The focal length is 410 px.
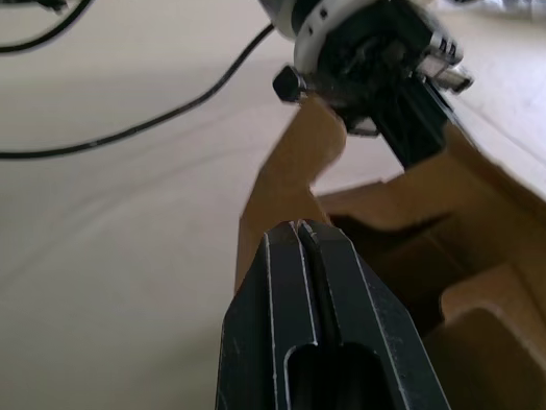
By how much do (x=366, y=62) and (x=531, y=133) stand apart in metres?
0.232

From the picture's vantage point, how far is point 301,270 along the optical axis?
0.070 metres

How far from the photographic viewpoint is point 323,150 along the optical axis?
0.117 m

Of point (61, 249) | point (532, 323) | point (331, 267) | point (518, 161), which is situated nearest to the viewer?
point (331, 267)

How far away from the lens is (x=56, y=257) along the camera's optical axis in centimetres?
22.1

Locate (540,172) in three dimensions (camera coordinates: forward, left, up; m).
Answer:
(0.300, -0.195, 0.024)

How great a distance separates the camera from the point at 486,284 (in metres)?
0.105

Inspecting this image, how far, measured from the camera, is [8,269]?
0.214 m

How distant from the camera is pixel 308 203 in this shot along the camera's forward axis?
4.58 inches

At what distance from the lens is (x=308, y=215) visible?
0.115 m

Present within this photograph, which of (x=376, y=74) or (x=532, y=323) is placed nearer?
(x=532, y=323)

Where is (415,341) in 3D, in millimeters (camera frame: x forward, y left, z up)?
(61, -21, -21)

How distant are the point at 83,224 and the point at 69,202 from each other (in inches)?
0.87

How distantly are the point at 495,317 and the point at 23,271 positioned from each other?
22.1cm

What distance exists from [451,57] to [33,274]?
23.0 centimetres

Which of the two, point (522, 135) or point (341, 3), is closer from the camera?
point (341, 3)

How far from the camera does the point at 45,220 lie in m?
0.238

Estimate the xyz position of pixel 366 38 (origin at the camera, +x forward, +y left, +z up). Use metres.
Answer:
(0.170, -0.038, 0.069)

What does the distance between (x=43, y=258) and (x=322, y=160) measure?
7.09 inches

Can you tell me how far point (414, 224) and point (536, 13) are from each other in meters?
0.492

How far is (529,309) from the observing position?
0.103m

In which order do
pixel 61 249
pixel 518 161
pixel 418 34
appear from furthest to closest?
1. pixel 518 161
2. pixel 61 249
3. pixel 418 34

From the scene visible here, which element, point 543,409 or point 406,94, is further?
point 406,94
